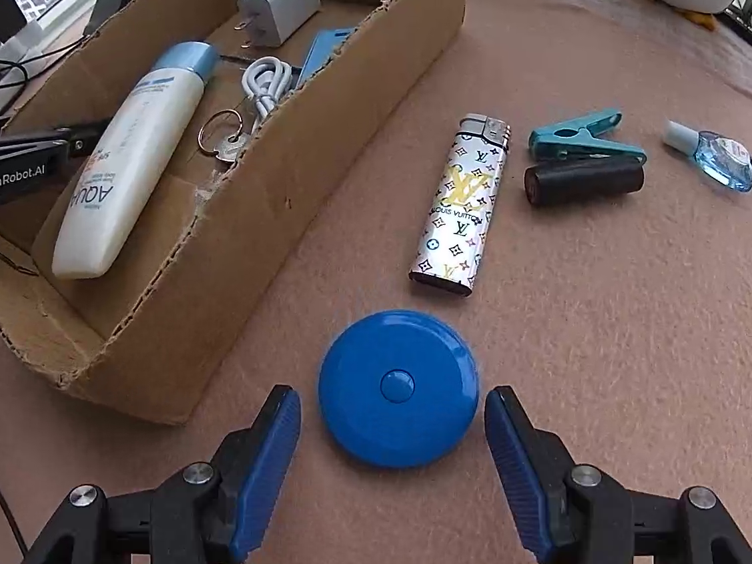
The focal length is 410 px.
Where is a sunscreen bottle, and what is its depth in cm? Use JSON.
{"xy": [123, 169], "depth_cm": 14.2}
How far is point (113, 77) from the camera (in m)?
0.176
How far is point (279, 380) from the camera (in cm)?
13.6
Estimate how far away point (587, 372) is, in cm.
13.5
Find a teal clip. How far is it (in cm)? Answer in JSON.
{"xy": [572, 139], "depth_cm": 15.6}
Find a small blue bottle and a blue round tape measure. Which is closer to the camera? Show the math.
Small blue bottle: pixel (720, 157), depth ≈ 14.8 cm
Blue round tape measure: pixel (398, 380), depth ≈ 12.1 cm
Depths: 12.1 < 14.8
Closer: blue round tape measure
